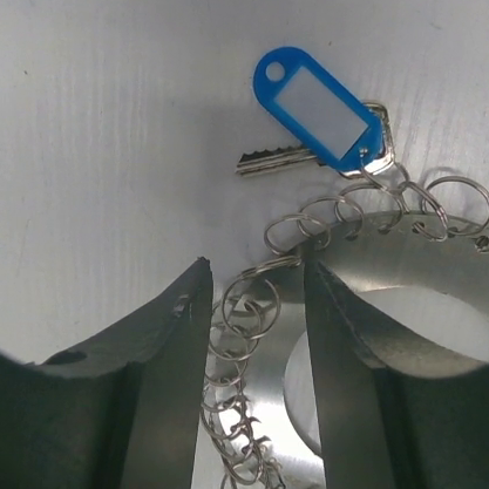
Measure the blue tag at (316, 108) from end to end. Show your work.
Actual size ≈ 4.9 cm
Edge pixels: (262, 58), (372, 159)
Size in pixels = √((372 − 262)² + (159 − 58)²) = 149 px
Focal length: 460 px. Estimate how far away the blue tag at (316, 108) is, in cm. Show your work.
Distance from the camera = focal length × actual size / size in pixels = 460 × 4.9 / 149 = 15.1 cm
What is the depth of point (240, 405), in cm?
18.3
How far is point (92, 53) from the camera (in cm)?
15.2
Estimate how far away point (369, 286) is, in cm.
16.7
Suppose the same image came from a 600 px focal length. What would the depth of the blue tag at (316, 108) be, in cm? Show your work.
Distance from the camera = focal length × actual size / size in pixels = 600 × 4.9 / 149 = 19.7 cm
